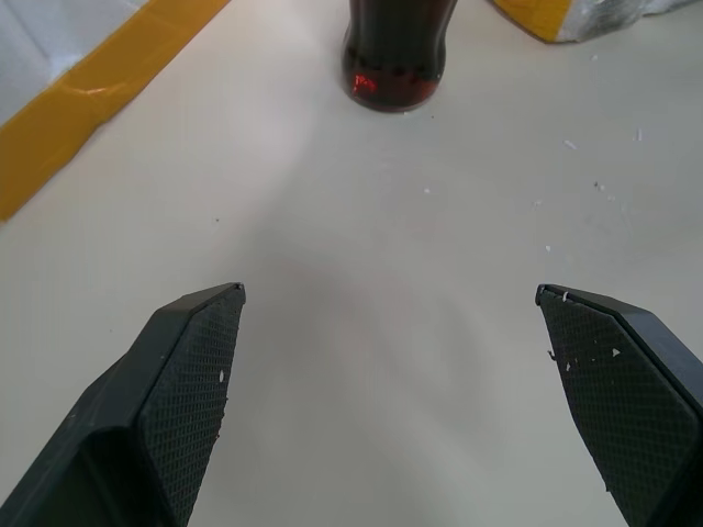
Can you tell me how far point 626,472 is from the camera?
0.227ft

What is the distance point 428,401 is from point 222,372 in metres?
0.086

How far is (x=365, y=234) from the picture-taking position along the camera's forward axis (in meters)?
0.181

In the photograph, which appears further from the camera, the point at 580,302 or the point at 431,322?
the point at 431,322

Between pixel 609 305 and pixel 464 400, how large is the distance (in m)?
0.080

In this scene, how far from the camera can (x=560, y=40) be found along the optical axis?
0.241 metres

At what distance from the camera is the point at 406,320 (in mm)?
164

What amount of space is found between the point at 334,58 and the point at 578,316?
0.193 metres

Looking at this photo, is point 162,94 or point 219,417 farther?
point 162,94

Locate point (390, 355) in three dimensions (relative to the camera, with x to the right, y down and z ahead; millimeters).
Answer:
(15, 33, 157)

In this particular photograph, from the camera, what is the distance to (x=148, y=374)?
6.2cm

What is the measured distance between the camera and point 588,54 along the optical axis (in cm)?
23.7

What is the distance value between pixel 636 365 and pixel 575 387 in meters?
0.020

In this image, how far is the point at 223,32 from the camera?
0.233 m

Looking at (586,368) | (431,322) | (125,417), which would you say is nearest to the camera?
(125,417)

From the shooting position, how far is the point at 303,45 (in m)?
0.230

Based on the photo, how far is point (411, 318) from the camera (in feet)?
0.540

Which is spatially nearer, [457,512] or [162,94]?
[457,512]

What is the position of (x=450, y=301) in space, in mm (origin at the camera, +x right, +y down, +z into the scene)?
(39, 14, 168)

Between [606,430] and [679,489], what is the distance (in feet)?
0.053

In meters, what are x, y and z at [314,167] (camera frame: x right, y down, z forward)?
(-0.016, -0.044, 0.195)

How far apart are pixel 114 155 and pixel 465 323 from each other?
0.169 meters

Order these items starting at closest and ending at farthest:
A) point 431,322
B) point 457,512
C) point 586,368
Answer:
point 586,368, point 457,512, point 431,322
